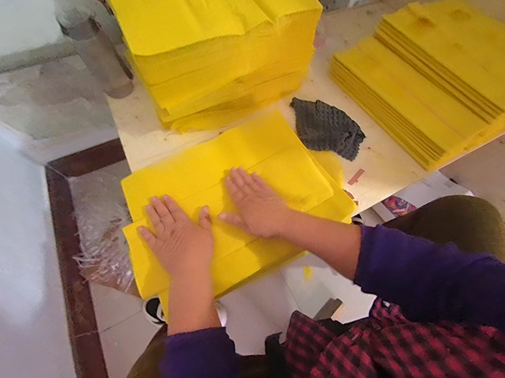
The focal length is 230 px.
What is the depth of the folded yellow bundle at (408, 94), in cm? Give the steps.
Endpoints: (334, 53), (464, 152)
Real span: about 40.0 cm
Apparent span = sqrt((464 - 334)^2 + (152 - 53)^2) = 163 px
Distance = focal length * real span / apparent span = 230 * 40.0 / 163 = 56.4 cm
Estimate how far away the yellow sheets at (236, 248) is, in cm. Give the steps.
Endpoints: (130, 259), (339, 164)
Real span: about 42.8 cm
Apparent span = sqrt((339 - 130)^2 + (259 - 164)^2) = 230 px
Distance = focal length * real span / apparent span = 230 * 42.8 / 230 = 42.8 cm
